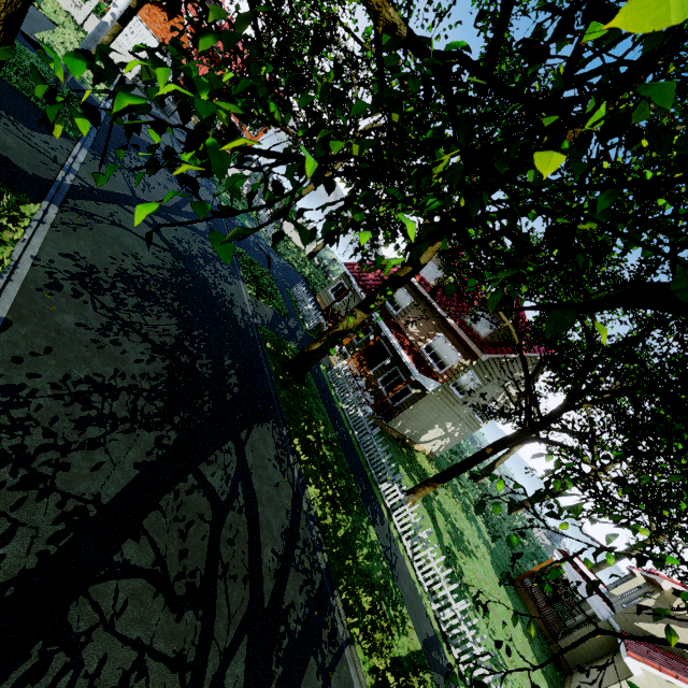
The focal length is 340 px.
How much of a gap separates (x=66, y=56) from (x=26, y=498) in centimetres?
478

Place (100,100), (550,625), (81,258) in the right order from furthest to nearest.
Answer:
(550,625) → (100,100) → (81,258)

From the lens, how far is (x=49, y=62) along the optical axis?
186 centimetres

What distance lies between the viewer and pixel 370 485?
12.4 m

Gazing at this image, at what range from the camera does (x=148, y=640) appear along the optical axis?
421cm

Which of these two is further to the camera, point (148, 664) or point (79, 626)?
point (148, 664)

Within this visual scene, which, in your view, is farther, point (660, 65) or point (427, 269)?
point (427, 269)

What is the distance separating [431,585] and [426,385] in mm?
8140

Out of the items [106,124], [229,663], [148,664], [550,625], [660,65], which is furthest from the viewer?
[550,625]

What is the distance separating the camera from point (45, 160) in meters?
9.04

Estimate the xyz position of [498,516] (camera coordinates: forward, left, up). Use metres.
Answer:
(29.95, -13.43, -15.02)

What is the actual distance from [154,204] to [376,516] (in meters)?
11.5

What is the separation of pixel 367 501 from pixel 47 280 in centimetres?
1022

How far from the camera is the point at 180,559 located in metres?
5.16

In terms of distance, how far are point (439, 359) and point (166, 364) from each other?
1351 cm

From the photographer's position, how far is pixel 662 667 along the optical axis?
12.0 meters

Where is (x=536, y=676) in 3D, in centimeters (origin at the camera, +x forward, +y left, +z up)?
(1327, -744, -1283)

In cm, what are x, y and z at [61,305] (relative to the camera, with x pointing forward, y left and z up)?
(643, 527, 71)

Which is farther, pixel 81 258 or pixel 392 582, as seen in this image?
pixel 392 582

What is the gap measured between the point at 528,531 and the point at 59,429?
49.4 meters

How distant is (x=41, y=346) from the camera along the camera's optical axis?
5562 mm

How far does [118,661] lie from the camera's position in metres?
3.86

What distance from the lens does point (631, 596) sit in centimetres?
1928
